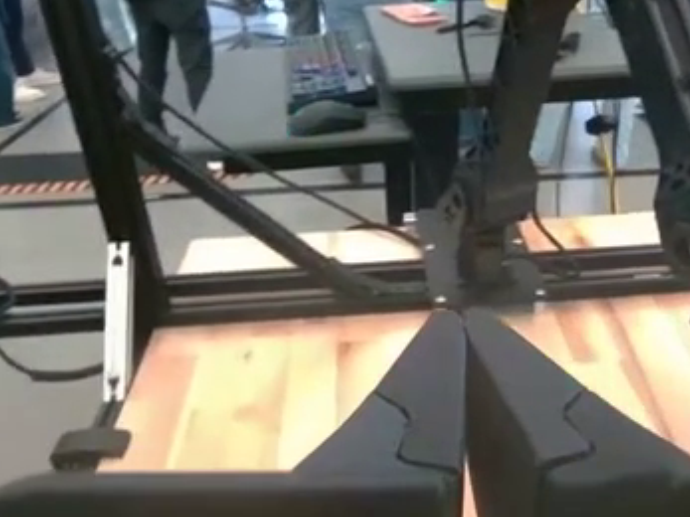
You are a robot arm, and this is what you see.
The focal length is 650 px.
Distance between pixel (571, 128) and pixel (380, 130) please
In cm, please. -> 53.7
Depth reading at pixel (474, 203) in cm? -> 63.4
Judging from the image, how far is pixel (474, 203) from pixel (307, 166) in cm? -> 41.7
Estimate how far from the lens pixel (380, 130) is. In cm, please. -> 100.0
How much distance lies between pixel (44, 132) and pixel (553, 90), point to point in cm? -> 364.8
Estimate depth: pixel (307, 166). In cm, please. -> 99.6
